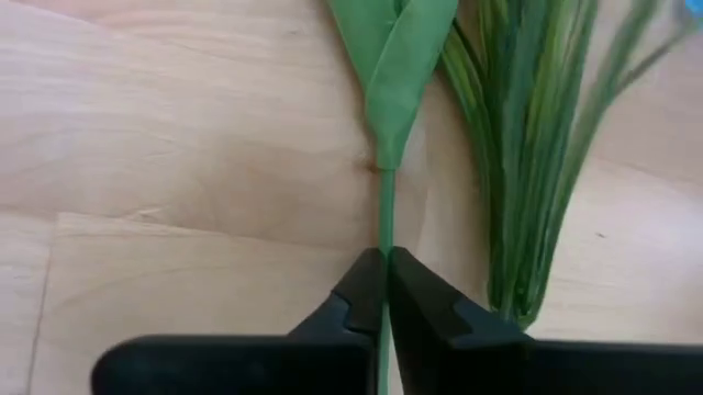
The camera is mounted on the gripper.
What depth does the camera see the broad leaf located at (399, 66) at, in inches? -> 3.7 in
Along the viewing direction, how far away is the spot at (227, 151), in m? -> 0.094 m
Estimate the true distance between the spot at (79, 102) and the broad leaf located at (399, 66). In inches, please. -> 3.1 in
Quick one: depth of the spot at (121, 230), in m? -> 0.089 m
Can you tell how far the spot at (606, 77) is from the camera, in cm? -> 11.4 cm
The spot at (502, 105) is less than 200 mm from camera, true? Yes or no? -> yes
